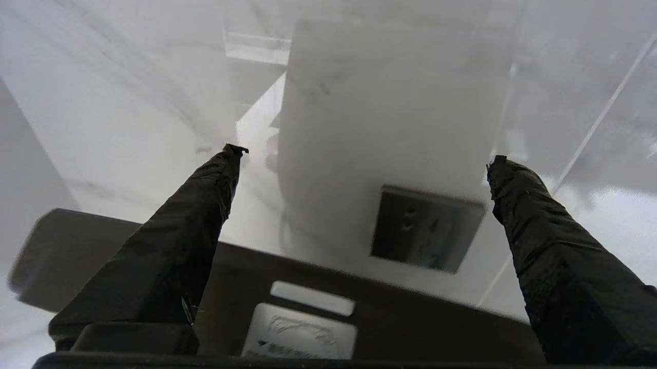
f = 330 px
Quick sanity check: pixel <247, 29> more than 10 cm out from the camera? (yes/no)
yes
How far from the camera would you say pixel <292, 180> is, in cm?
The depth is 30.7 cm.
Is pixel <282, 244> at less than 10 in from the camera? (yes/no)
no
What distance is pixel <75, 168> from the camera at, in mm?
It's roughly 370 mm from the lens.
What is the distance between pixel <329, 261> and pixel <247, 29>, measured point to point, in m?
Just about 0.236 m.
